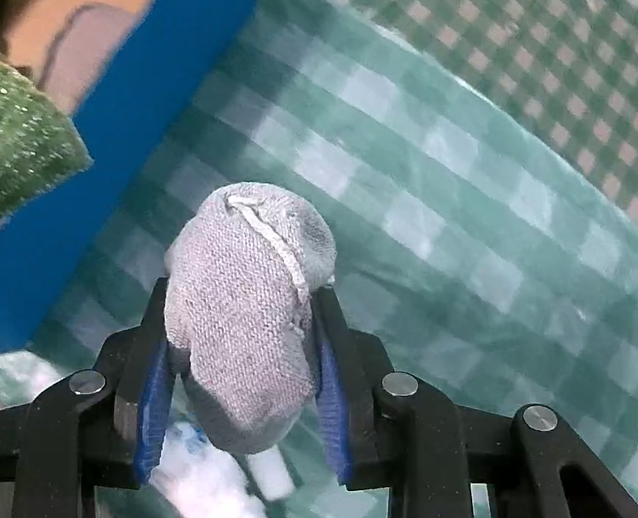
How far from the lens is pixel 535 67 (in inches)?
26.52

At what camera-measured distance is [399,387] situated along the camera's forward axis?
0.266 ft

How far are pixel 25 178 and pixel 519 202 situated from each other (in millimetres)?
294

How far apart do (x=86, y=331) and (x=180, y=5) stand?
0.722 ft

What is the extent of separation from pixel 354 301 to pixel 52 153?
209 mm

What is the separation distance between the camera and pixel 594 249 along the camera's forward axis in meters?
0.307

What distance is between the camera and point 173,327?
0.095 meters

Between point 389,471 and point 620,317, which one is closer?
point 389,471

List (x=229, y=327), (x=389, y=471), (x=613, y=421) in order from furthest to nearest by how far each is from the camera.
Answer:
(x=613, y=421)
(x=229, y=327)
(x=389, y=471)

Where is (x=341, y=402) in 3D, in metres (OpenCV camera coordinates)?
(0.004, 0.025, 0.079)

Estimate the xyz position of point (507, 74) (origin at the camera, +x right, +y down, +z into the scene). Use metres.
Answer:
(0.306, -0.273, 0.670)

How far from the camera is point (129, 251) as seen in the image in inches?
11.87

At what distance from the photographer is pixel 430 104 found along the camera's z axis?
312mm

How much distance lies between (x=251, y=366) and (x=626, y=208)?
758 mm

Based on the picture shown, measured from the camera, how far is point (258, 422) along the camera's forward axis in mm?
98

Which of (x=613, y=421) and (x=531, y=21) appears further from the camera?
(x=531, y=21)

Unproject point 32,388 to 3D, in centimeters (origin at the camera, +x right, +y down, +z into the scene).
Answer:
(-20.0, 10.3, 29.2)

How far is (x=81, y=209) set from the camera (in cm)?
25.6

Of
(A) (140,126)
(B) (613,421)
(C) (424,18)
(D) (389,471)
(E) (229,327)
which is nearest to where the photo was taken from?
(D) (389,471)

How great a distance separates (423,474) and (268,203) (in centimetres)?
6.5

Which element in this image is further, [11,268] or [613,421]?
[613,421]

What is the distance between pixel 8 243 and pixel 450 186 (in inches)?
10.53

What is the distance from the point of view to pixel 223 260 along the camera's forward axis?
0.099 metres
